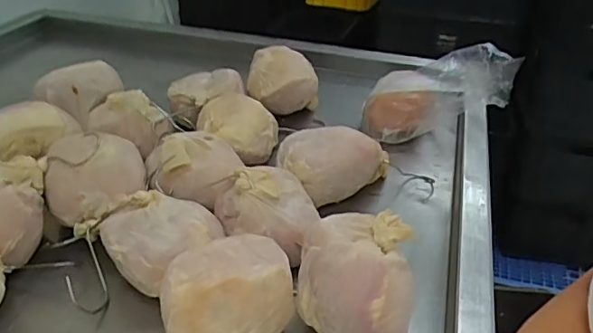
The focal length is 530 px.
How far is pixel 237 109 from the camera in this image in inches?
31.38

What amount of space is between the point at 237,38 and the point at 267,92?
1.050 feet

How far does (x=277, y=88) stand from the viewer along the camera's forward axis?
0.947 metres

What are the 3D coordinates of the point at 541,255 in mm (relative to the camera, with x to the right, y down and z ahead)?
(832, 302, 1807)

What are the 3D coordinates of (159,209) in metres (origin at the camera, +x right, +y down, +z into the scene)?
(-0.155, 0.049, 0.603)

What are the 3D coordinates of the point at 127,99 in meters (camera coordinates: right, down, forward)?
(-0.252, -0.101, 0.798)

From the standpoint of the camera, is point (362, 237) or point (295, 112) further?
point (295, 112)

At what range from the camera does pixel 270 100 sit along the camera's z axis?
958mm

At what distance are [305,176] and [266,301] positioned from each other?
0.761ft

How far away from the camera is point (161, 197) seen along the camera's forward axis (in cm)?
62.1

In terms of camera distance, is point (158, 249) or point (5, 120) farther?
point (5, 120)

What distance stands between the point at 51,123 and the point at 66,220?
0.561ft

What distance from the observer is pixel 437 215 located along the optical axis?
751 millimetres

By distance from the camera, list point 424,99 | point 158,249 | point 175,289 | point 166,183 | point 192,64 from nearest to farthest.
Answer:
point 175,289 < point 158,249 < point 166,183 < point 424,99 < point 192,64

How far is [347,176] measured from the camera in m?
0.720

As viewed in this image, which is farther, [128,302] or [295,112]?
[295,112]

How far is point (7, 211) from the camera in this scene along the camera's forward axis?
0.607m

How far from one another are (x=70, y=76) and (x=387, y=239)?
24.92 inches

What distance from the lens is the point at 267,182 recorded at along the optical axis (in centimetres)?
65.1

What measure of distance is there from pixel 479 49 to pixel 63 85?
0.666 m

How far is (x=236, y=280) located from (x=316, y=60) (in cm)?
79.3

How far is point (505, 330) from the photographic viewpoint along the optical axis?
1.235 metres

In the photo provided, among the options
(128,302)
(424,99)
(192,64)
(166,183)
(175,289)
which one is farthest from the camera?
(192,64)
